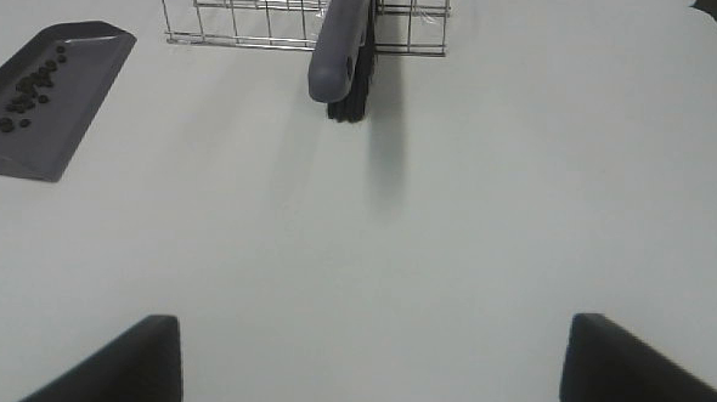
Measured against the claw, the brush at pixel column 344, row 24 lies left.
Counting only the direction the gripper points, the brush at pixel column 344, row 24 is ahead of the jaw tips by 367 mm.
